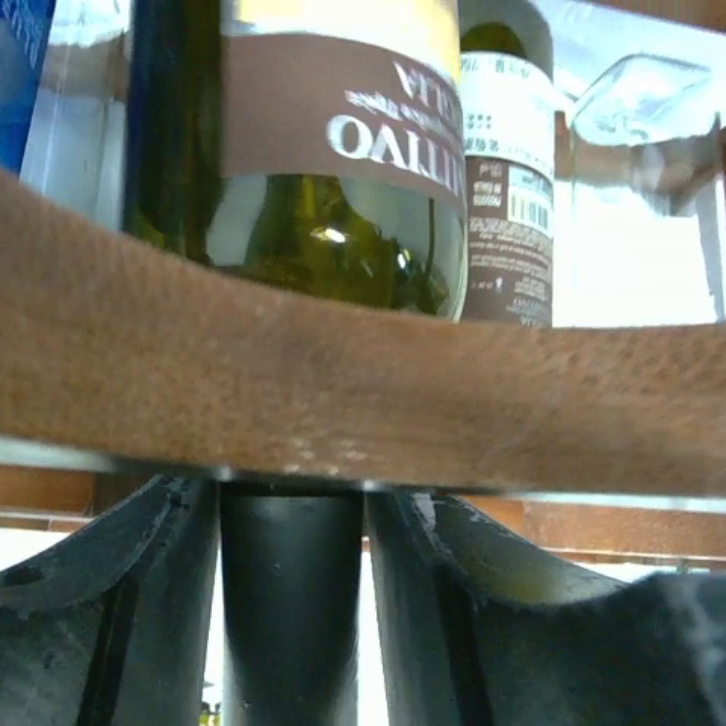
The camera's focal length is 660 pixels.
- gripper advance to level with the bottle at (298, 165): 1.4 cm
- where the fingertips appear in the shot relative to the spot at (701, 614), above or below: above
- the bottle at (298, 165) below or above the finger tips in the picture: above
